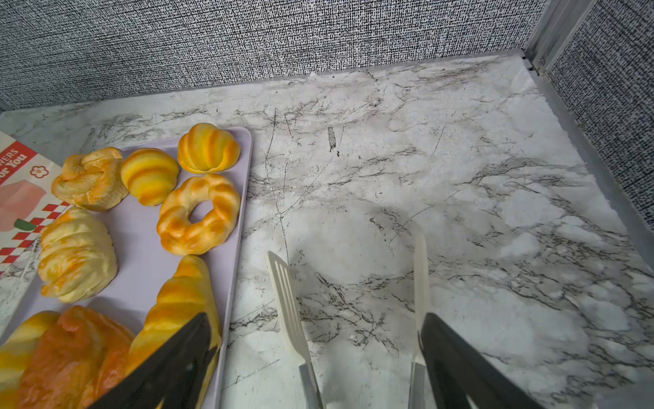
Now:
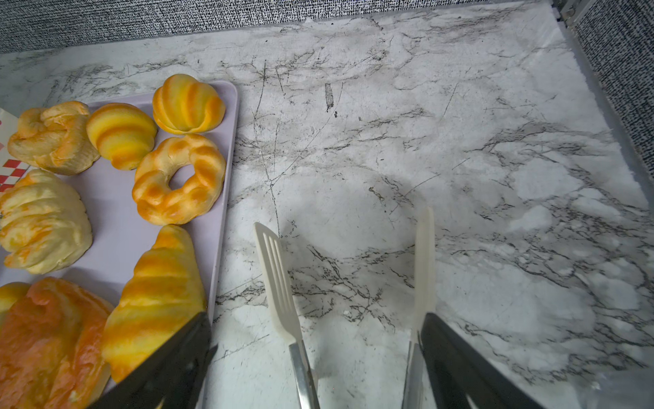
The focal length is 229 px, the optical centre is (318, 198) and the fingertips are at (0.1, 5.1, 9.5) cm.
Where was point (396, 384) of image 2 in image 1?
[401, 407]
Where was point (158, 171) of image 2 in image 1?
[181, 207]
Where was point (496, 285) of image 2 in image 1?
[492, 308]
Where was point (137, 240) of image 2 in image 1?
[158, 270]
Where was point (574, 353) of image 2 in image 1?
[572, 375]
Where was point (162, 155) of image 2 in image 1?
[185, 192]
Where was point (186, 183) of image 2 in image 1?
[205, 217]
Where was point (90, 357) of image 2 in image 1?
[112, 381]
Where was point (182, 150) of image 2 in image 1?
[202, 188]
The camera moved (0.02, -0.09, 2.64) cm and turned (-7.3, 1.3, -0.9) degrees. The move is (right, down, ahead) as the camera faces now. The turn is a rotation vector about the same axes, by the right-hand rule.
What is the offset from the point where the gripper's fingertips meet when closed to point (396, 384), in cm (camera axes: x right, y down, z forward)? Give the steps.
In image 1: (401, 407)
Lens distortion: small
With the camera's turn undone = (401, 407) rotated by (7.3, -1.3, 0.9) degrees = (385, 359)
Disparity in y = 359 − 384 = -25 px
Pixels from centre = 359 − 198 = 161 px
Depth = (focal length × move down − pixels from centre × move ahead) / disparity = (229 × (-0.09) − 161 × 2.64) / (-25) = (-20.61 − 425.04) / (-25) = -445.65 / (-25) = 17.8 cm
Right of the camera ≈ 6.0 cm
Down from the camera ≈ 13.5 cm
From the fingertips = (right, down, depth) − fingertips = (6.0, 13.5, 17.8) − (0.1, 5.1, 9.5) = (5.9, 8.4, 8.3) cm
Would the fingertips close on that exact spot? no
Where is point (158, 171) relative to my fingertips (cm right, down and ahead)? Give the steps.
In image 1: (181, 207)
Lens distortion: small
With the camera's turn undone = (181, 207) rotated by (7.3, -1.3, 0.9) degrees = (173, 175)
Disparity in x = 173 − 158 = 15 px
Pixels from centre = 173 − 318 = -145 px
Depth = (focal length × move right − pixels from centre × move ahead) / disparity = (229 × 0.02 − (-145) × 2.64) / 15 = (4.58 − (-382.8)) / 15 = 387.38 / 15 = 25.8 cm
Right of the camera ≈ -18.0 cm
Down from the camera ≈ -2.8 cm
From the fingertips = (right, down, depth) − fingertips = (-18.0, -2.8, 25.8) − (0.1, 5.1, 9.5) = (-18.1, -7.9, 16.3) cm
Would the fingertips close on that exact spot? no
